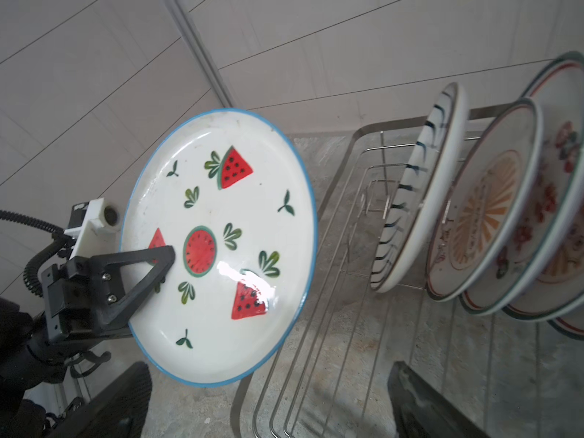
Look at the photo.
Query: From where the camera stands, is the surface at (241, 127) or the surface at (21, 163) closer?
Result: surface at (241, 127)
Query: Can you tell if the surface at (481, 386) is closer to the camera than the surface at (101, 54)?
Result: yes
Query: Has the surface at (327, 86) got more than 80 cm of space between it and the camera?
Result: no
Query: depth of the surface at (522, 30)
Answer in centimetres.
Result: 39.5
